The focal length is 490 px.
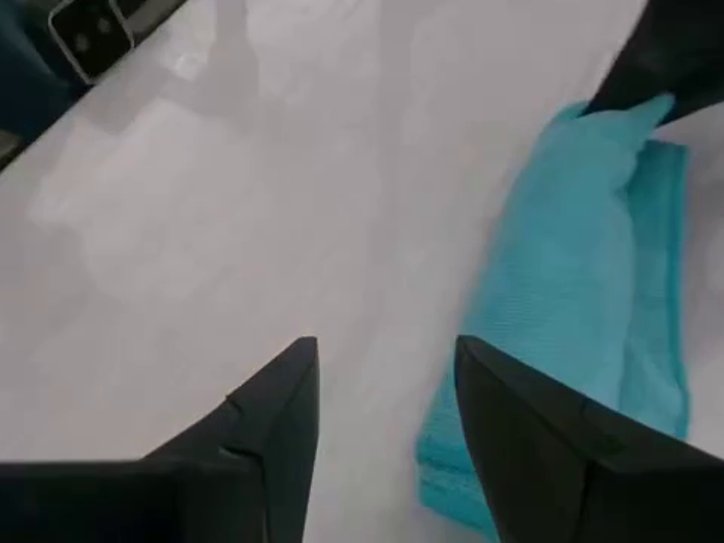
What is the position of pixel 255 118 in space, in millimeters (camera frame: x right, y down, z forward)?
(-62, -88, 280)

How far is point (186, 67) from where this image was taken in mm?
302

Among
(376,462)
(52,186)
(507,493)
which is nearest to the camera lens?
(507,493)

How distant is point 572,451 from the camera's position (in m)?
0.063

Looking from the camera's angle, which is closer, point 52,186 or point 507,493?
point 507,493

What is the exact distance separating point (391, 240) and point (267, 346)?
0.253 ft

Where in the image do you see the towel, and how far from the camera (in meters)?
(596, 272), 0.181 meters

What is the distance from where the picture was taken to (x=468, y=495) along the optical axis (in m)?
0.161

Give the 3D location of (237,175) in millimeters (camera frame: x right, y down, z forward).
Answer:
(-67, -51, 259)

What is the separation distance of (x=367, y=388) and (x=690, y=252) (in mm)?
162

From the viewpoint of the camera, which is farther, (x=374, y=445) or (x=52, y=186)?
(x=52, y=186)

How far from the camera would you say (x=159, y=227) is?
0.243 m

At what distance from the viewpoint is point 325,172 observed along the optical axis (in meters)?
0.260

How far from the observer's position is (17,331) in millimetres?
216

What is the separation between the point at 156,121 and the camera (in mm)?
279

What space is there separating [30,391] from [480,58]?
0.988ft

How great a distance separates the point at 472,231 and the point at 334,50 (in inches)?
6.20

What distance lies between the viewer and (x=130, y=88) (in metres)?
0.292
